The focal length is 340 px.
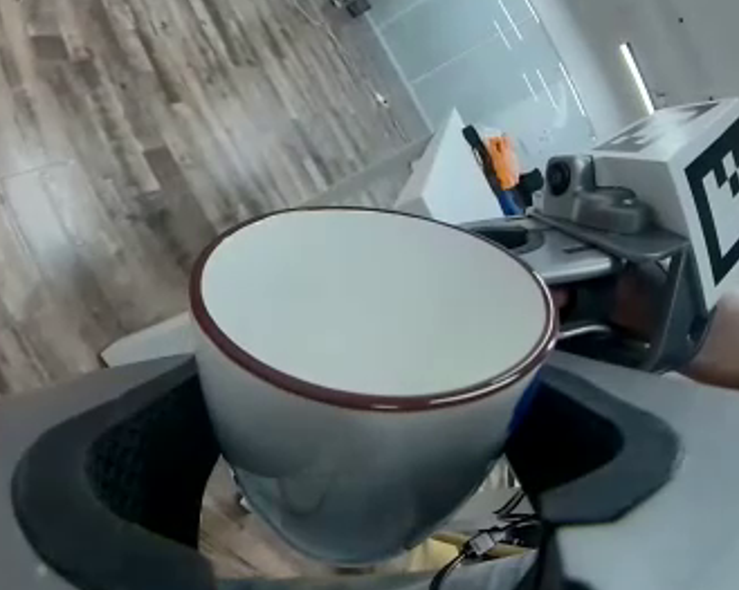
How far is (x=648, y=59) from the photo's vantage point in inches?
128.40

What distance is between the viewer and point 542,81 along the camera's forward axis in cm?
388.5

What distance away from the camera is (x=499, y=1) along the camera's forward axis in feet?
11.10

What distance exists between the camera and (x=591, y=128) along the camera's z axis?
406.0cm

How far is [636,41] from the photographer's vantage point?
3169mm

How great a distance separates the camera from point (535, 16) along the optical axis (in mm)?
3391

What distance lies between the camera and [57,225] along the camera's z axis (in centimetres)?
61.1

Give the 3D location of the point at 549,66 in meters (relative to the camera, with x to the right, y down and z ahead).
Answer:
(2.646, -3.096, 3.736)

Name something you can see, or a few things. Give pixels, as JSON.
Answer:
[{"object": "cup", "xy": [376, 324]}]

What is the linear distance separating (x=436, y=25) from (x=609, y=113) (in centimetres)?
292.2

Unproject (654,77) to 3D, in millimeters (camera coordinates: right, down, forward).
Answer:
(4263, -2832, 3371)

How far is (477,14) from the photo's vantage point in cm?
356.6
